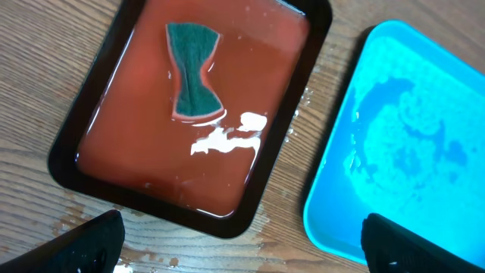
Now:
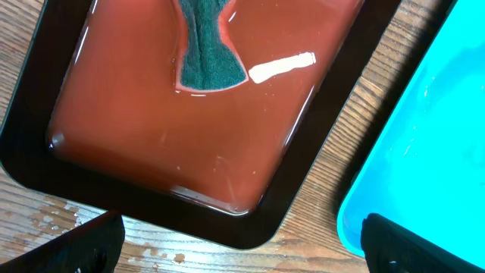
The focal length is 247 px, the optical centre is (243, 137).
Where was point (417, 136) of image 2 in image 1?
[357, 149]
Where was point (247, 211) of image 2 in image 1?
[229, 214]
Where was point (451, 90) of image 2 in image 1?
[375, 114]
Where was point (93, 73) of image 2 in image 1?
[113, 109]
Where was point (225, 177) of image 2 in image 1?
[210, 186]
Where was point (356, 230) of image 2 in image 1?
[323, 231]
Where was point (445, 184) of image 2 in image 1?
[389, 188]
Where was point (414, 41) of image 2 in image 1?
[340, 80]
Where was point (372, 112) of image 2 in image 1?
[319, 132]
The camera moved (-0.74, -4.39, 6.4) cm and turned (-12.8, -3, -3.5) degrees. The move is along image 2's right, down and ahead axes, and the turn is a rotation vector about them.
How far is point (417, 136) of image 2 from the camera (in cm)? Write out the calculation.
In image 1: (357, 149)
Lens distortion: small
Corrected for the turn = (357, 149) rotated by (12.8, 3, 3.5) degrees = (375, 101)
Disparity in x = 375 - 417 = -42 px
Pixels from centre = 375 - 243 = 132 px
Depth = (focal length * move right - pixels from centre * move ahead) / disparity = (247 * (-0.74) - 132 * 6.4) / (-42) = (-182.78 - 844.8) / (-42) = -1027.58 / (-42) = 24.5 cm
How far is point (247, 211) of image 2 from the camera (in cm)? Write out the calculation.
In image 1: (229, 214)
Lens distortion: small
Corrected for the turn = (229, 214) rotated by (12.8, 3, 3.5) degrees = (239, 156)
Disparity in y = 156 - 211 = -55 px
Pixels from centre = 156 - 137 = 19 px
Depth = (focal length * move down - pixels from centre * move ahead) / disparity = (247 * (-4.39) - 19 * 6.4) / (-55) = (-1084.33 - 121.6) / (-55) = -1205.93 / (-55) = 21.9 cm
